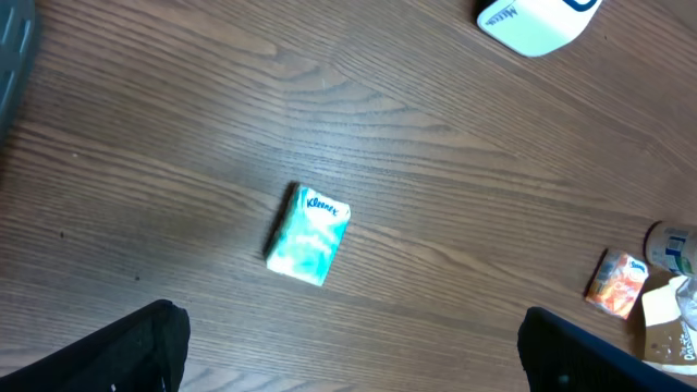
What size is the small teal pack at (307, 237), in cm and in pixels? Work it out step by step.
True size ≈ 7.2 cm
Edge pixels: (292, 276), (325, 196)
Apparent size = √((325 - 292)² + (276 - 196)²) = 87 px
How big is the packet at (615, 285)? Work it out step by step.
True size ≈ 7.7 cm
Edge pixels: (603, 310), (631, 256)
Apparent size = √((631 - 603)² + (310 - 256)²) = 61 px
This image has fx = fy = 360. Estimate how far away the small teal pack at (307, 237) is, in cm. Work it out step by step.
Depth = focal length · true size / apparent size = 360 · 7.2 / 87 = 29.8 cm
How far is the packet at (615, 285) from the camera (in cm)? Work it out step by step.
Depth = focal length · true size / apparent size = 360 · 7.7 / 61 = 45.4 cm
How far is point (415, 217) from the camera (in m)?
0.362
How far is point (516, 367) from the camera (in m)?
0.431
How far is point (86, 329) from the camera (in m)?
0.276
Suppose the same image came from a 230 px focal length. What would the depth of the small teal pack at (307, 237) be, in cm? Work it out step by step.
Depth = focal length · true size / apparent size = 230 · 7.2 / 87 = 19.0 cm
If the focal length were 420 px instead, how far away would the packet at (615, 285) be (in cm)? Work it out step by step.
Depth = focal length · true size / apparent size = 420 · 7.7 / 61 = 53.0 cm
